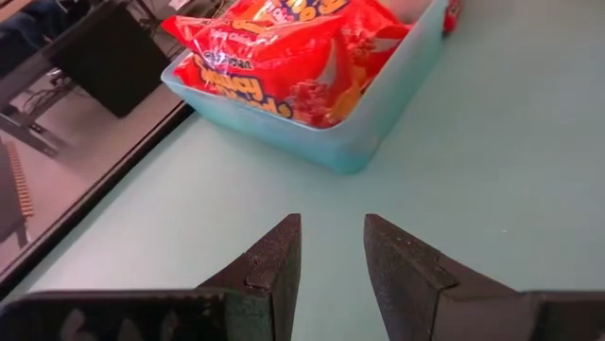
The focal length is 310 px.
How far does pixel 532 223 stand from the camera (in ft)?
0.594

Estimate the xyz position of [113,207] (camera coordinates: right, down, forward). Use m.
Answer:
(-0.218, 0.039, 0.347)

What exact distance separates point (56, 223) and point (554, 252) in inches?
18.43

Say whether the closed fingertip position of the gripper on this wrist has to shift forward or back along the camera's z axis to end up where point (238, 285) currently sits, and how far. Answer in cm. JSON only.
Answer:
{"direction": "back", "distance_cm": 5.0}

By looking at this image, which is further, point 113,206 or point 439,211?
point 113,206

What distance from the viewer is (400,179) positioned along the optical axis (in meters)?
0.230

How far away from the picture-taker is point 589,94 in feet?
0.705

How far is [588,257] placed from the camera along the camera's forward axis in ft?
0.534

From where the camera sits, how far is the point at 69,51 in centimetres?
202.7

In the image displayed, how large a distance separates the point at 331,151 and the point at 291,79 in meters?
0.058

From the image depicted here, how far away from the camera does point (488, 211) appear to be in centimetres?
19.4

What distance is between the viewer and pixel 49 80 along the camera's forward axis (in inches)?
105.50

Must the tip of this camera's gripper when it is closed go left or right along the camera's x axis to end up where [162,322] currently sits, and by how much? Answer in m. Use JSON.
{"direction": "left", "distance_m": 0.027}

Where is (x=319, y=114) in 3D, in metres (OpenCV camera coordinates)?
(0.011, -0.043, 0.223)

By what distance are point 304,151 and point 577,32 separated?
0.245 meters

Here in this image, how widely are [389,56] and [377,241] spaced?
0.620ft

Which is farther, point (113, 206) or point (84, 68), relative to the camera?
point (84, 68)

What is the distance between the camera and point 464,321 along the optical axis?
49 mm

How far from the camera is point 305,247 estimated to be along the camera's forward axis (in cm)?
22.7

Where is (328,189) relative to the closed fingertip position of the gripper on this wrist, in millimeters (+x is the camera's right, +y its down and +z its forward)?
(9, -6, 138)

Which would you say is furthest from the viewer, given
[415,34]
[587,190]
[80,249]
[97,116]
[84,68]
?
[97,116]

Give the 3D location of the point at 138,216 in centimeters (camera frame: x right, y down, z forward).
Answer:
(-17.6, 4.5, 32.1)

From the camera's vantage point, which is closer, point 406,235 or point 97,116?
point 406,235

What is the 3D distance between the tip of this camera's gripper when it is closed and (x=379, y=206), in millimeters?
123

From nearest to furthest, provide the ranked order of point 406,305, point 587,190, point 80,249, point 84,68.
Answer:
1. point 406,305
2. point 587,190
3. point 80,249
4. point 84,68

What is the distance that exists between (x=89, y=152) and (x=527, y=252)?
2741mm

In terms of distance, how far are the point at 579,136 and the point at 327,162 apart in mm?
171
